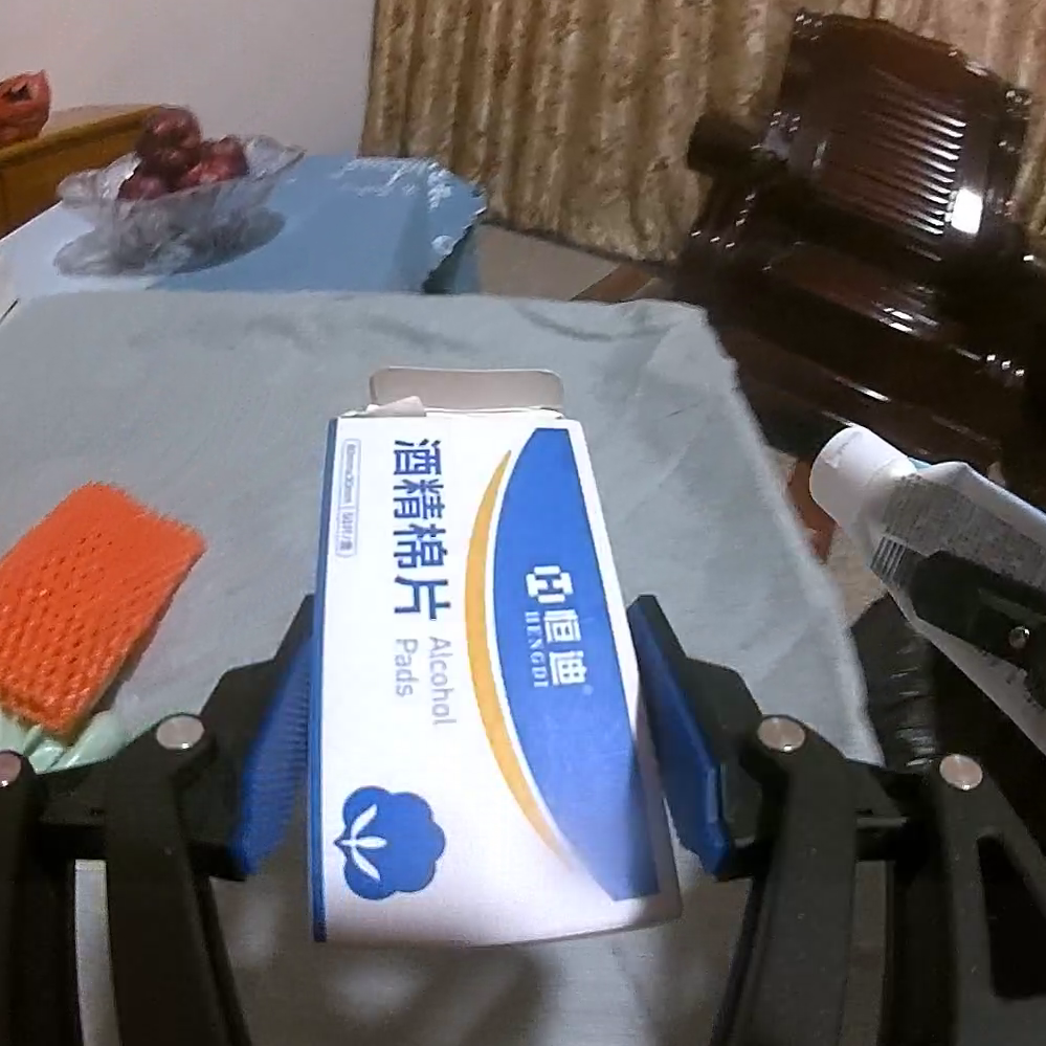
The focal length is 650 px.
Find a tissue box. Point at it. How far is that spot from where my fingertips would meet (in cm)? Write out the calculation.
Where the fingertips would meet: at (482, 624), depth: about 13.1 cm
Tissue box: at (486, 800), depth: about 8.8 cm
Ahead = object depth - fingertip depth = 8.8 - 13.1 = -4.3 cm
Right of the fingertips: about 0.1 cm
Down from the fingertips: about 1.7 cm
Distance = sqrt(ahead^2 + right^2 + down^2) = sqrt((-4.3)^2 + 0.1^2 + 1.7^2) = 4.6 cm
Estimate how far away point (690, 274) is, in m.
1.231
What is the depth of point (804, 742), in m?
0.072
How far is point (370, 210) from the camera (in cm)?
73.2
